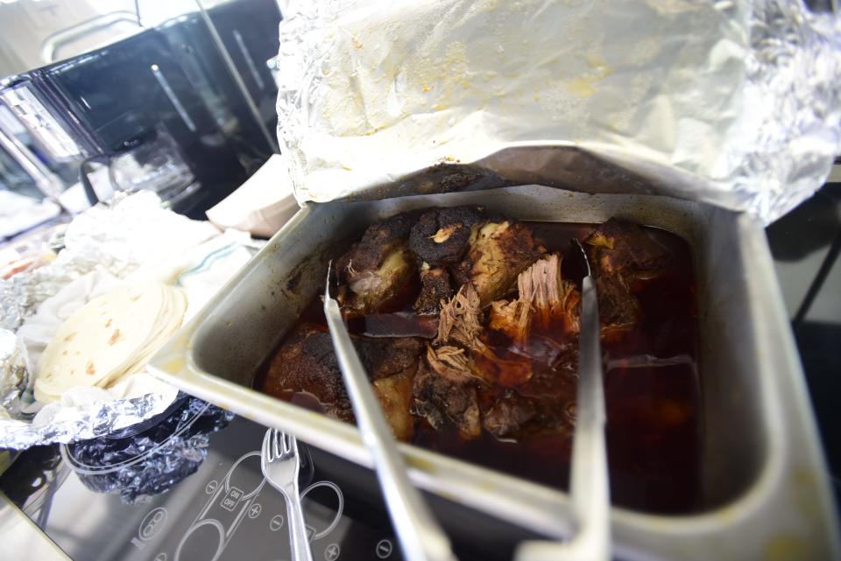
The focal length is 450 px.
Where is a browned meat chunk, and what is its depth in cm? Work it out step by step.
Position in the image: (326, 375)
Opposite edges: (270, 364), (410, 383)
Span in pixels = √((410 - 270)² + (383 - 364)²) = 141 px
Actual span ≈ 9.6 cm
Depth = focal length · actual span / span in pixels = 450 · 9.6 / 141 = 30.6 cm
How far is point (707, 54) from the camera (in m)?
0.240
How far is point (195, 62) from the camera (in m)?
0.484
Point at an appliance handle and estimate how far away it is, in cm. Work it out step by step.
Position in the image: (83, 31)
Opposite edges: (41, 49), (132, 11)
Span in pixels = √((132 - 41)² + (49 - 11)²) = 99 px
Actual span ≈ 10.1 cm
Depth = focal length · actual span / span in pixels = 450 · 10.1 / 99 = 45.9 cm
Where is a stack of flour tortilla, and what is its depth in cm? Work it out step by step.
Position in the image: (109, 339)
Opposite edges: (35, 386), (182, 291)
Span in pixels = √((182 - 35)² + (386 - 291)²) = 175 px
Actual span ≈ 14.8 cm
Depth = focal length · actual span / span in pixels = 450 · 14.8 / 175 = 38.1 cm
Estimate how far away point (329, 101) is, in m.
0.342
